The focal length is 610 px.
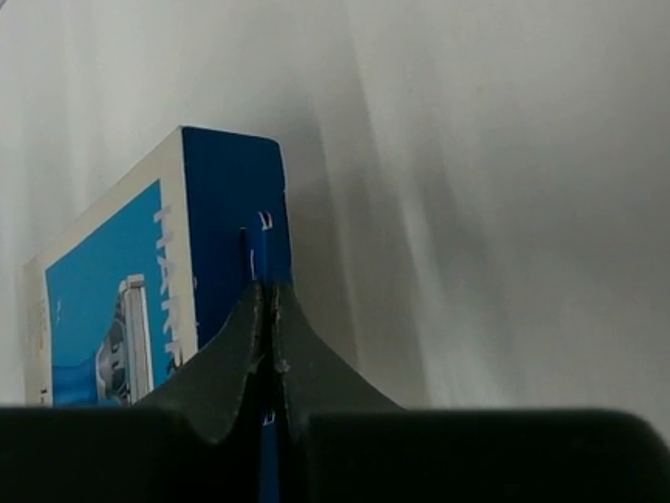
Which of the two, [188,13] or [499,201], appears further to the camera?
[188,13]

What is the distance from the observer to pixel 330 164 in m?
0.204

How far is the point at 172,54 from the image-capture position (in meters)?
0.268

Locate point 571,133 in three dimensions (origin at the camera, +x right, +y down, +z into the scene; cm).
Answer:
(5.8, -2.9, 15.2)

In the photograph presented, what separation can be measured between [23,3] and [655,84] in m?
0.408

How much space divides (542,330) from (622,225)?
0.032 m

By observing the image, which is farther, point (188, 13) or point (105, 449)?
point (188, 13)

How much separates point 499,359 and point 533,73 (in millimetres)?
75

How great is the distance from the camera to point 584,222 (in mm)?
151

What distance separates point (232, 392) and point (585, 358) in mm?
99

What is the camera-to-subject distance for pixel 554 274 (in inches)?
6.12

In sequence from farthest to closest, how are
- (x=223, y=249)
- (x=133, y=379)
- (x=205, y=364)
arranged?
(x=133, y=379) → (x=223, y=249) → (x=205, y=364)

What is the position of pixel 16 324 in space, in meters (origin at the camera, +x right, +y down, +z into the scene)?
(-0.212, 0.049, 0.387)

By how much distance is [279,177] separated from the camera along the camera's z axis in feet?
0.568

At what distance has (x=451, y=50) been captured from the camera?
0.174 m

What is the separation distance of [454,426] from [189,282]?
0.128m

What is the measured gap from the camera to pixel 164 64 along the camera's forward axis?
0.891 feet

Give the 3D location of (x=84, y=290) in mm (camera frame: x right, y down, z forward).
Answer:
(-95, 15, 223)

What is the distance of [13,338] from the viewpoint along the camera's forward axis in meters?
0.391

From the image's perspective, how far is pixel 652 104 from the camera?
0.141 metres

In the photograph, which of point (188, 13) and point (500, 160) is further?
point (188, 13)

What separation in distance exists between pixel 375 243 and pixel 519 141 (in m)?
0.054

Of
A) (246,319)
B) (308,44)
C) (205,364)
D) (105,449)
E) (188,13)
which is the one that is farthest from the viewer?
(188,13)
